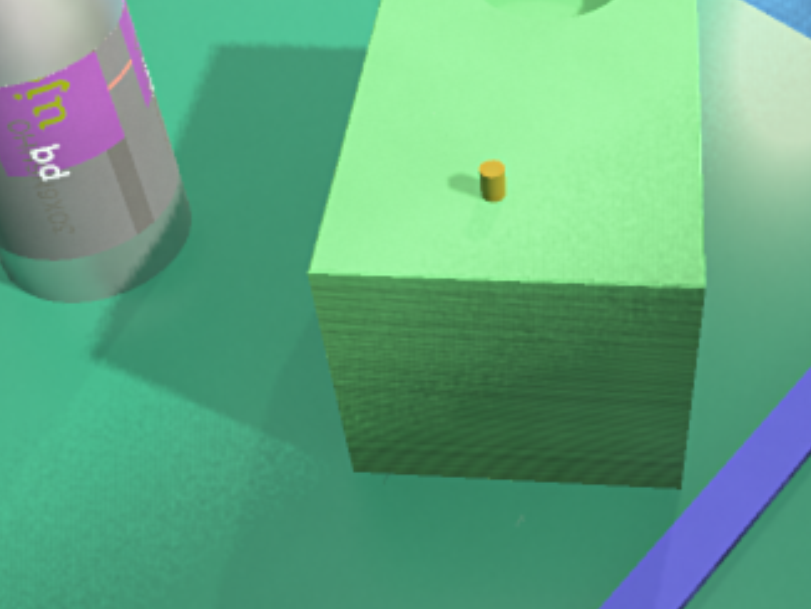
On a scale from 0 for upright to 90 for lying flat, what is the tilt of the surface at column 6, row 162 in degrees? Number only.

0

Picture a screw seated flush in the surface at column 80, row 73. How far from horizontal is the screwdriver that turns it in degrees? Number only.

0

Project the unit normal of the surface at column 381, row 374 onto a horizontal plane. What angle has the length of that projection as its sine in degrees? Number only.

90

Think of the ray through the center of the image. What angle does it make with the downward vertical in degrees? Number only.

42

